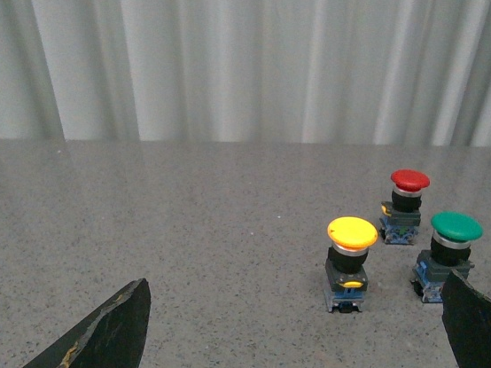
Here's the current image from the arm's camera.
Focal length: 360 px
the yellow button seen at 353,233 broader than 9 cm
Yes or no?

No.

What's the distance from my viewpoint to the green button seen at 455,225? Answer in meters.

I'd estimate 0.29 m.

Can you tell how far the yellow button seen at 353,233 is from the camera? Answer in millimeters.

273 mm from the camera.

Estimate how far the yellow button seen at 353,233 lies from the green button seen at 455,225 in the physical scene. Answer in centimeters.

Roughly 9 cm in a straight line.

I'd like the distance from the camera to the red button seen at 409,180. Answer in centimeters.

Roughly 36 cm from the viewpoint.

